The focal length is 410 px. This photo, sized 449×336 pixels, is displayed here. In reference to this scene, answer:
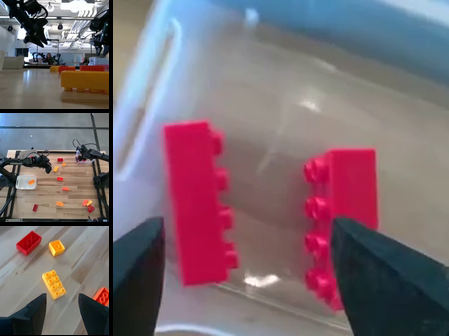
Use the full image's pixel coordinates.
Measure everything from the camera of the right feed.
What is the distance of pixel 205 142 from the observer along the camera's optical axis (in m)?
0.161

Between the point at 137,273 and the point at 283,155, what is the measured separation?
0.447ft

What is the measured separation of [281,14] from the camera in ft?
0.651

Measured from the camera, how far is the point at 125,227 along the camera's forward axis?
18.4cm

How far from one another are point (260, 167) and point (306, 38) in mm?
71

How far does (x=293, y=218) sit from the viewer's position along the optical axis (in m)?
0.202

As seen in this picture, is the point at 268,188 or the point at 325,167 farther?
the point at 268,188

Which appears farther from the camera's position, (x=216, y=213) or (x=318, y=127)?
(x=318, y=127)

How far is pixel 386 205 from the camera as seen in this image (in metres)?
0.214

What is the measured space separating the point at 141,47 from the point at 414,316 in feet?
0.571

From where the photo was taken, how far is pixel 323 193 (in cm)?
18.0

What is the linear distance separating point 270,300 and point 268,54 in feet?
0.398

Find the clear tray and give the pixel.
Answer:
(120, 150)

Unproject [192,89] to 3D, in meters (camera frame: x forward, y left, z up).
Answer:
(0.198, 0.044, 0.039)

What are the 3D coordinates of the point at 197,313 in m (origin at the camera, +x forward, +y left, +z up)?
(0.187, 0.039, -0.069)

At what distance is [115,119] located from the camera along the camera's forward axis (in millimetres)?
188

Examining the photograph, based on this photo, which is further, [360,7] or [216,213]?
[360,7]

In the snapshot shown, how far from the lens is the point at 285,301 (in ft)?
0.647
